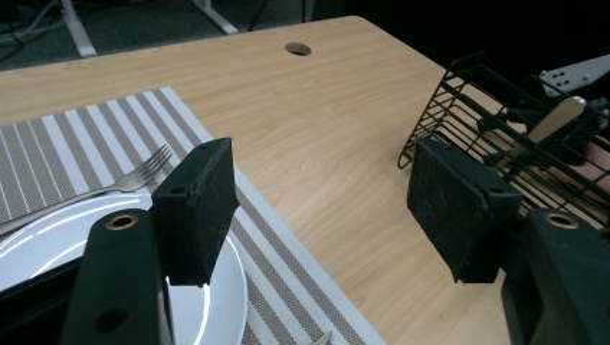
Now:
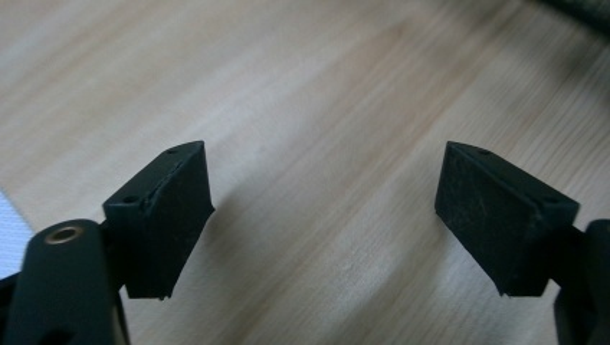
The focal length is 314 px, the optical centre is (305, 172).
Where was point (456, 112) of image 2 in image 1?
hidden
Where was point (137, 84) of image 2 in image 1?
[354, 229]
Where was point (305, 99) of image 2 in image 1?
[417, 249]
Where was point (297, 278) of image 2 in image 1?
[420, 313]
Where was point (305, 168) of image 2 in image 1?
[419, 276]
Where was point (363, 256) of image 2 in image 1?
[441, 311]
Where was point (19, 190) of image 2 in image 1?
[320, 261]
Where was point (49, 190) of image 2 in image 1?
[331, 264]
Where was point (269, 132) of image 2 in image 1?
[405, 259]
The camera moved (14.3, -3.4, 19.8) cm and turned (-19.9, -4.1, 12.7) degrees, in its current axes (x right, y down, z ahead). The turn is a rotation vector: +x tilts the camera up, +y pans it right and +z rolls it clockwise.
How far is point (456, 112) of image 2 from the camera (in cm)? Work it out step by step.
In image 1: hidden, so can't triangulate
Estimated depth ~ 12.3 cm
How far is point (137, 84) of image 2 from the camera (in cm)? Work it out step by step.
In image 1: (354, 229)
Lens distortion: small
With the camera's turn undone = (354, 229) rotated by (19.9, 4.1, -12.7) degrees = (377, 105)
Parallax in x = 377 - 137 = 240 px
Pixels from centre = 377 - 305 = 72 px
Depth = (focal length * move right - pixels from centre * move ahead) / parallax = (314 * 14.3 - 72 * 19.8) / 240 = (4490.2 - 1425.6) / 240 = 3064.6 / 240 = 12.8 cm
